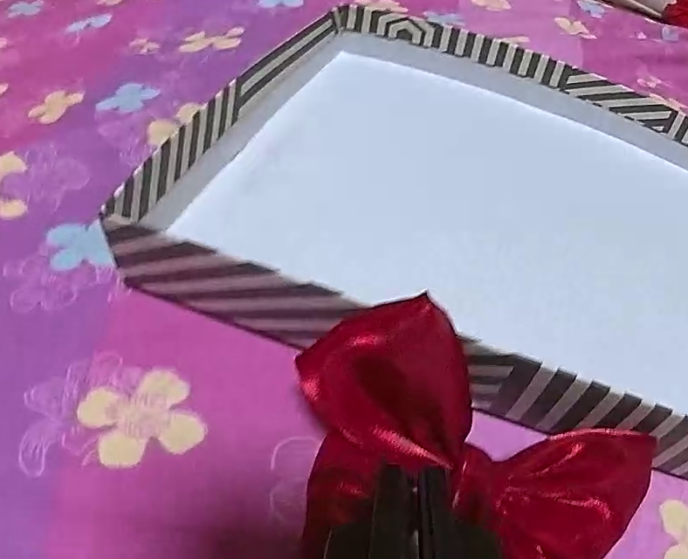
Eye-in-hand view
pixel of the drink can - No drink can in this image
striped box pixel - <202, 272>
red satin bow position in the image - <403, 388>
